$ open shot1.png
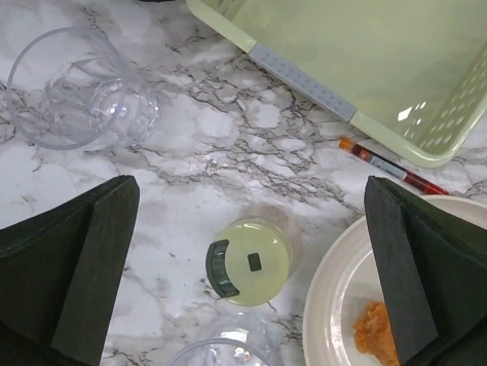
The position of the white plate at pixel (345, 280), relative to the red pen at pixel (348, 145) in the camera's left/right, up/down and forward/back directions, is 0 in to the left, 4 in down and 1 in back.
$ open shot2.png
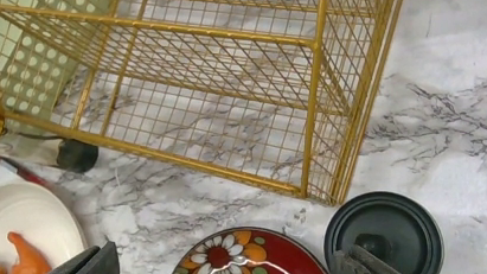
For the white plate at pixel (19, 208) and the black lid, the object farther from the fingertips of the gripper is the white plate.
